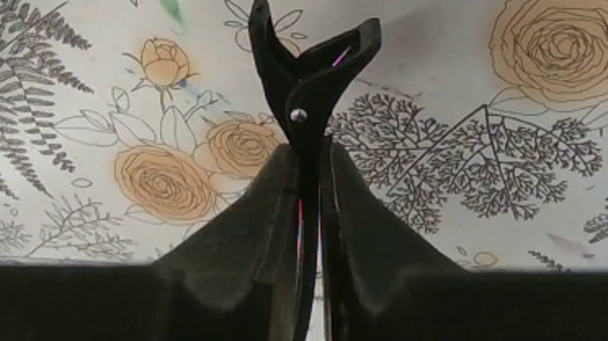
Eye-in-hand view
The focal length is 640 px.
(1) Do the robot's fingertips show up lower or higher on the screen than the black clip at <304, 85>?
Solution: The robot's fingertips are lower in the photo.
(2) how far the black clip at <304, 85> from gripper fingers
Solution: The fingertips are 2.6 centimeters from the black clip at <304, 85>.
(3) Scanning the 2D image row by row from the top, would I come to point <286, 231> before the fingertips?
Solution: No.
